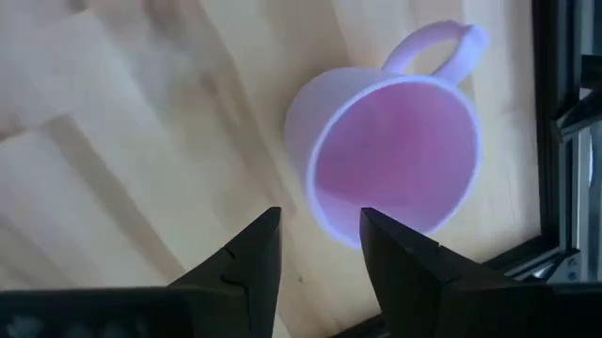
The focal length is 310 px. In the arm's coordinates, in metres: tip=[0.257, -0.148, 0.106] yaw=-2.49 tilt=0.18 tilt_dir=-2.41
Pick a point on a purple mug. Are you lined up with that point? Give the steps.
Purple mug: at (390, 154)
Spot straight below the gripper: (289, 146)
Offset right in the picture ≈ 0.068 m
Offset up in the picture ≈ -0.007 m
Picture right, in the arm's axes = (cos(yaw), sin(yaw)) = (cos(-2.49), sin(-2.49)) = (-0.795, -0.606)
Picture up, in the arm's axes = (-sin(yaw), cos(yaw)) = (0.606, -0.795)
Move = offset right · picture right + offset up · picture up = 0.068 · (-0.795, -0.606) + (-0.007) · (0.606, -0.795) = (-0.058, -0.036) m
New position = tip + move = (0.257, -0.148) + (-0.058, -0.036) = (0.199, -0.184) m
Distance to move = √((-0.058)² + (-0.036)²) = 0.068 m
Lined up (within 0.02 m)? 0.068 ≥ 0.02, so no
